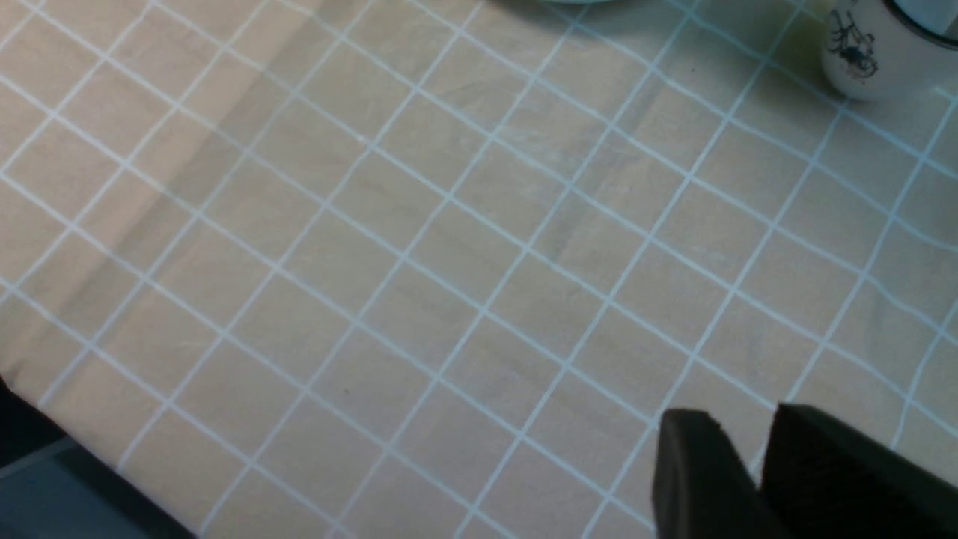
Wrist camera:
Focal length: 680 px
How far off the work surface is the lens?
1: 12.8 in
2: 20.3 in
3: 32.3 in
1
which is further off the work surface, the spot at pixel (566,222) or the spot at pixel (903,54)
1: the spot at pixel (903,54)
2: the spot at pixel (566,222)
1
